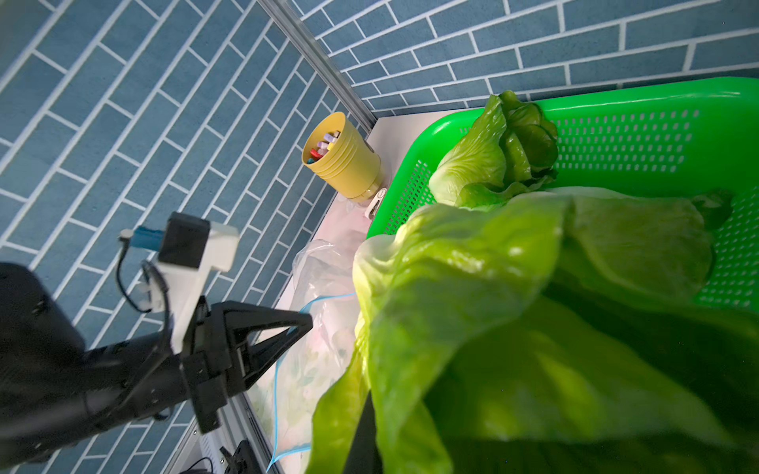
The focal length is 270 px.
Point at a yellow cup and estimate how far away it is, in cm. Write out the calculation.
Pixel: (349, 166)
Edge pixels: (313, 130), (380, 185)
Size in the image = sqrt((380 - 313)^2 + (185 - 130)^2) = 87 px
True size: about 17.3 cm
Distance from the camera = focal length * true size / size in the image = 270 * 17.3 / 87 = 53.7 cm
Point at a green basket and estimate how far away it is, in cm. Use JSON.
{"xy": [657, 140], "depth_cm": 27.0}
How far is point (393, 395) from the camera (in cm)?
7.2
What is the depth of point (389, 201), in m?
0.417
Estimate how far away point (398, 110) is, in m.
0.678
